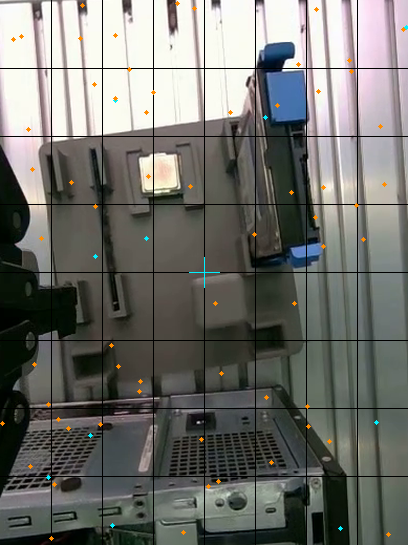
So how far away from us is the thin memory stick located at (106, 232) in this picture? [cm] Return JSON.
{"estimate_cm": 36.1}
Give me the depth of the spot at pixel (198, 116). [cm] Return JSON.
{"estimate_cm": 37.8}
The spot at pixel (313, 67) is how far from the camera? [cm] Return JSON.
{"estimate_cm": 38.1}
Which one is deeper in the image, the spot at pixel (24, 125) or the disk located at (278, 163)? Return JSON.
{"estimate": "spot at pixel (24, 125)"}
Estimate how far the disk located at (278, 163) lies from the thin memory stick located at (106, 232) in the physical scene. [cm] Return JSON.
{"estimate_cm": 18.7}
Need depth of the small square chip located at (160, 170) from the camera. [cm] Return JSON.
{"estimate_cm": 35.7}
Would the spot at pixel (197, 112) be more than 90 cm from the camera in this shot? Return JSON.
{"estimate": false}
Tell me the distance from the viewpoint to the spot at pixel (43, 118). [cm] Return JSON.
{"estimate_cm": 37.7}
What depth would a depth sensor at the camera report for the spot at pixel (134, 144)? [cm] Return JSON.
{"estimate_cm": 36.7}
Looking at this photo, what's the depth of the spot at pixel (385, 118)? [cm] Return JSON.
{"estimate_cm": 38.1}
